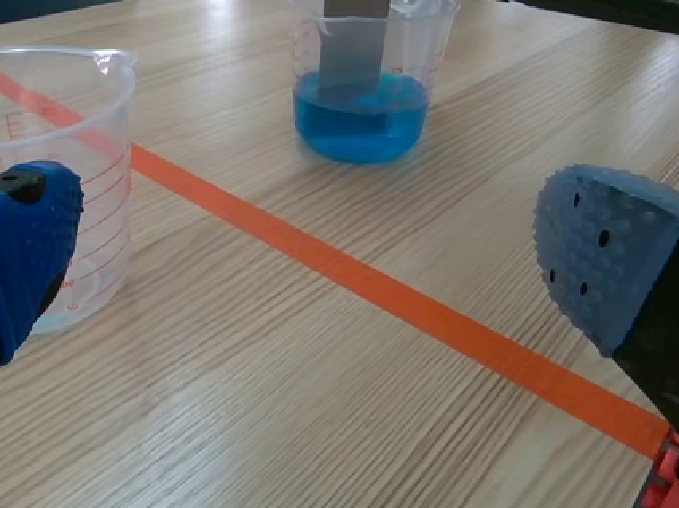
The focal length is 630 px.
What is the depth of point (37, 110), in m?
0.26
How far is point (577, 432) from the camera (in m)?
0.20
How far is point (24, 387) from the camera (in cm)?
21.2
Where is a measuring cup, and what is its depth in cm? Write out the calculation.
Position in the image: (365, 117)
Edge pixels: (295, 74), (435, 69)
Apparent size = √((435 - 295)² + (74 - 69)²) = 140 px
Actual size ≈ 7.5 cm
Distance = focal length × actual size / apparent size = 630 × 7.5 / 140 = 33.8 cm
